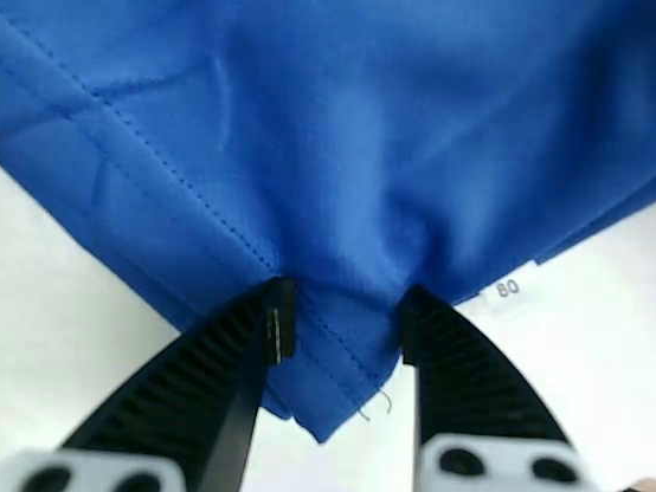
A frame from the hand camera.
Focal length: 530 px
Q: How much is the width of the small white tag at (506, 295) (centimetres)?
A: 1.3 cm
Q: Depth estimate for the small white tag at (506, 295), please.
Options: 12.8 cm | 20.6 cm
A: 12.8 cm
